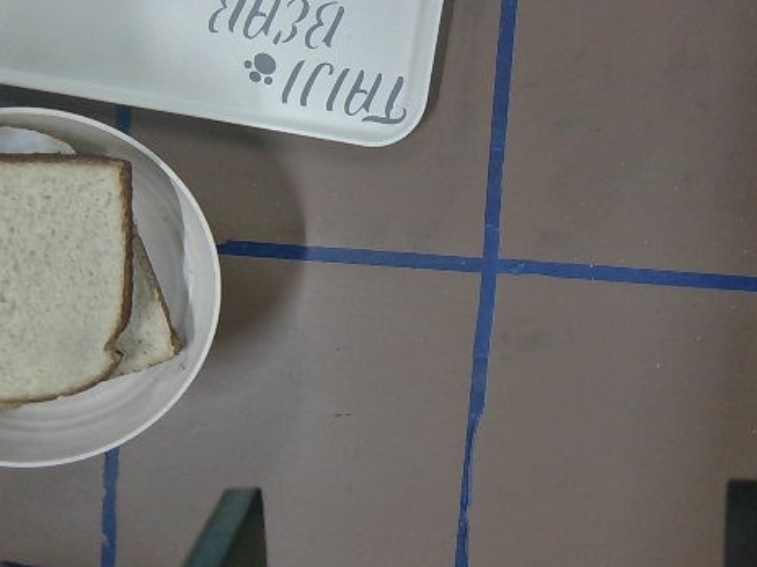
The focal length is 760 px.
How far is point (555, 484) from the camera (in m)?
0.518
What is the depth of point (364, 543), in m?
0.523
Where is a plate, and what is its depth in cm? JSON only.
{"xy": [66, 430], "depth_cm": 48.9}
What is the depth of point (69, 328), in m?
0.436
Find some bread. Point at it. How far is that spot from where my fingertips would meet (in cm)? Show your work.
Where the fingertips would meet: pixel (489, 500), depth ≈ 16.0 cm
Bread: pixel (18, 237), depth ≈ 42.1 cm
Forward = object depth - fingertip depth = 42.1 - 16.0 = 26.1 cm
Right of the fingertips ≈ -24.2 cm
Down from the fingertips ≈ -5.3 cm
Straight-line distance = √(forward² + right² + down²) = √(26.1² + (-24.2)² + (-5.3)²) = 36.0 cm
